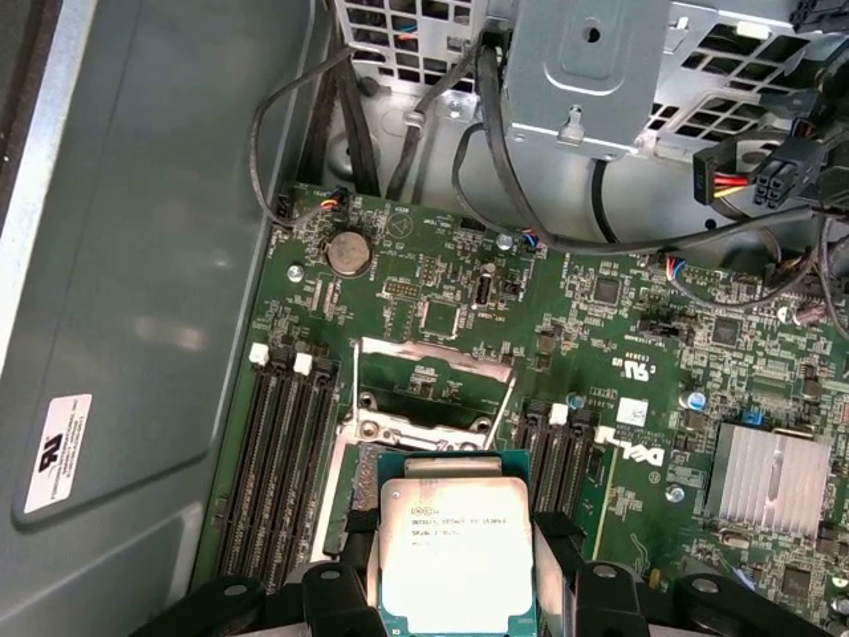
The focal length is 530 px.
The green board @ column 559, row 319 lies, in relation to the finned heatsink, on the left side of it in the image.
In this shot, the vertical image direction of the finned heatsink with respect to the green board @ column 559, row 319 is down.
